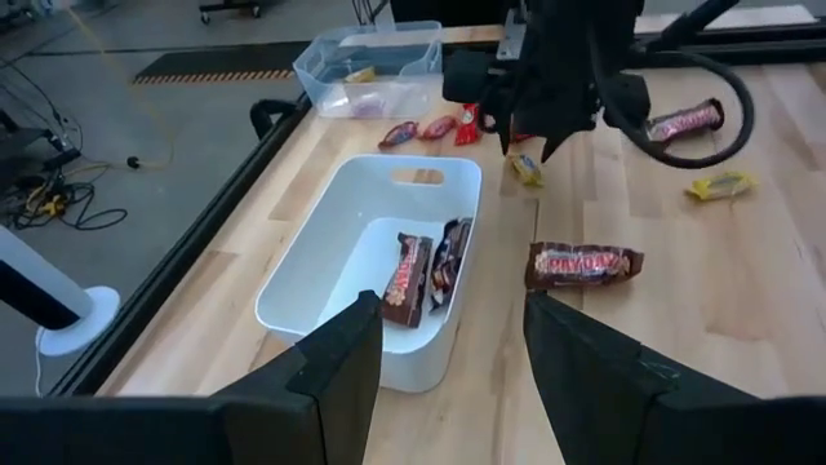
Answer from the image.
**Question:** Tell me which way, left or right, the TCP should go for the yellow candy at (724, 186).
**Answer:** right

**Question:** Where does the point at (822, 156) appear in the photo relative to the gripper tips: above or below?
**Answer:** above

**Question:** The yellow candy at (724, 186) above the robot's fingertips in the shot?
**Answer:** yes

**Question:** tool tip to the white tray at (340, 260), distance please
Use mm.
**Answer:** 311 millimetres

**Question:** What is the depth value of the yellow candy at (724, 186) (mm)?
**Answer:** 397 millimetres

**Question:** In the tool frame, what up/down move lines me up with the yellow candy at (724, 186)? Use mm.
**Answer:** down 35 millimetres

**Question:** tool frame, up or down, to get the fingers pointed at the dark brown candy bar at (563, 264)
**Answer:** down

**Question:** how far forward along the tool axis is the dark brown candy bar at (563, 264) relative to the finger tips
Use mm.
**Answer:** 226 millimetres

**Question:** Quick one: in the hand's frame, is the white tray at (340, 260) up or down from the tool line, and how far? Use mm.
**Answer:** down 106 millimetres

